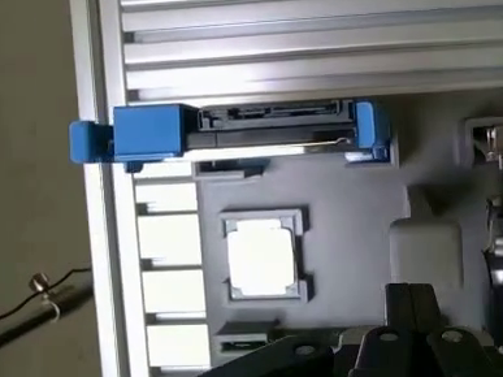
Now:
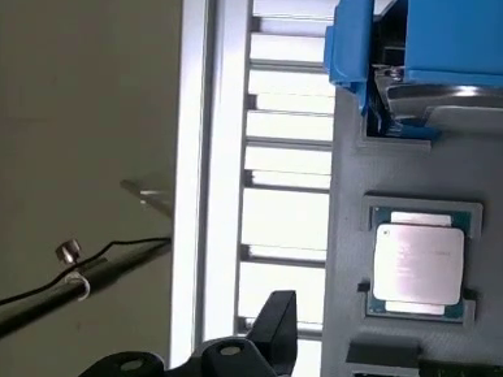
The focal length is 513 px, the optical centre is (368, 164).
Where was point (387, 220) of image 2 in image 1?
[235, 229]
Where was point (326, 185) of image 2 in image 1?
[195, 207]
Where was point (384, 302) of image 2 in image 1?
[240, 289]
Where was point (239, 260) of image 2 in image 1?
[141, 271]
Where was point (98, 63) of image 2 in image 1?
[71, 110]
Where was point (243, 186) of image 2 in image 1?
[137, 215]
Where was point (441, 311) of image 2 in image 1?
[283, 290]
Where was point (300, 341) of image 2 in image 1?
[192, 326]
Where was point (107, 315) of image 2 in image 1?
hidden
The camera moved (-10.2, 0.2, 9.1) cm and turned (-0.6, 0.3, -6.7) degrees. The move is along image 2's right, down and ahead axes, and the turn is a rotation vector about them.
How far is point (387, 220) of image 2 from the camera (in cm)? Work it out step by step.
In image 1: (235, 229)
Lens distortion: small
Without the rotation = (235, 229) rotated by (0.6, -0.3, 6.7) degrees = (226, 208)
Shift in x = 226 - 387 = -161 px
Pixels from centre = 226 - 368 = -142 px
Depth = (focal length * move right - pixels from centre * move ahead) / shift = (513 * (-10.2) - (-142) * 9.1) / (-161) = (-5232.6 - (-1292.2)) / (-161) = -3940.4 / (-161) = 24.5 cm
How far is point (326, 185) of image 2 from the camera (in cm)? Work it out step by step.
In image 1: (195, 207)
Lens distortion: small
Without the rotation = (195, 207) rotated by (0.6, -0.3, 6.7) degrees = (189, 181)
Shift in x = 189 - 326 = -137 px
Pixels from centre = 189 - 368 = -179 px
Depth = (focal length * move right - pixels from centre * move ahead) / shift = (513 * (-10.2) - (-179) * 9.1) / (-137) = (-5232.6 - (-1628.9)) / (-137) = -3603.7 / (-137) = 26.3 cm
